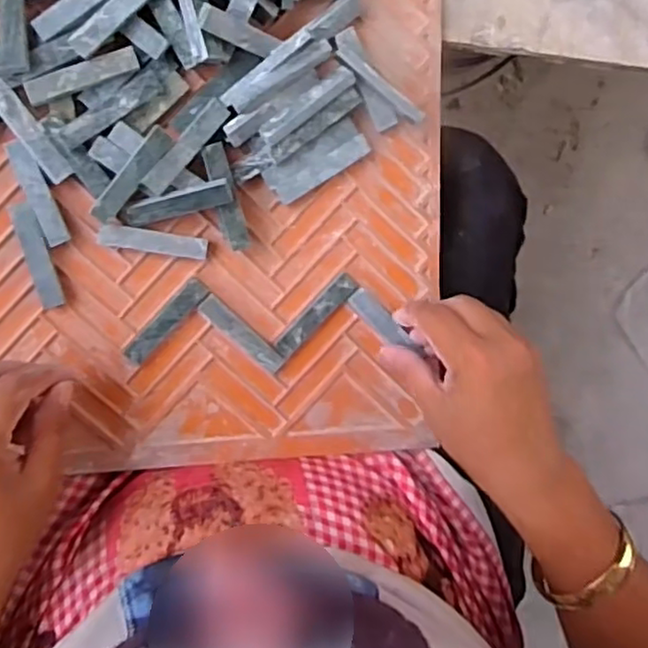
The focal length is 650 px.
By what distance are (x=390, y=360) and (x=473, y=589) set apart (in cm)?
15.0

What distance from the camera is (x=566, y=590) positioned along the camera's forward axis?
377 mm

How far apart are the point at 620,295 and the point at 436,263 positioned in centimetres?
60.4

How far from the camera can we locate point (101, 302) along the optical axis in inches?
15.14

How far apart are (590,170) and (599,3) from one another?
524mm

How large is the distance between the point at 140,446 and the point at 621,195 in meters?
0.768

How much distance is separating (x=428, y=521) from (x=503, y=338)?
0.440ft

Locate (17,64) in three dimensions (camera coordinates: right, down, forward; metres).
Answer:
(-0.166, -0.140, 0.334)

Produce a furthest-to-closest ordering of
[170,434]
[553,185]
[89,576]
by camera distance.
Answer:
[553,185]
[170,434]
[89,576]

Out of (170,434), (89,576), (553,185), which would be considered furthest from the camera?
(553,185)

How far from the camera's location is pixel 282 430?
424 millimetres

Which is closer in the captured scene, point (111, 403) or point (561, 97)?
point (111, 403)

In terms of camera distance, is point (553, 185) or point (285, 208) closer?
point (285, 208)

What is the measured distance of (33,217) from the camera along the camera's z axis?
14.23 inches

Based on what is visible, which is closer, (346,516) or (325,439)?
(346,516)

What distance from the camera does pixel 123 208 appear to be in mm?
369

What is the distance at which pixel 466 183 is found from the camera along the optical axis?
44.4cm

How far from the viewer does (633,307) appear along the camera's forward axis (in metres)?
0.929

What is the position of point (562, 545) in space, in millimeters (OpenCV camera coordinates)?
(124, 115, 362)

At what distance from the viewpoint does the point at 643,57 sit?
416 mm

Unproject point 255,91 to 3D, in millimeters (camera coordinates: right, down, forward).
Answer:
(-38, -130, 355)

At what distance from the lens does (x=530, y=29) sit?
405 millimetres

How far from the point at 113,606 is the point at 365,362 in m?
0.199
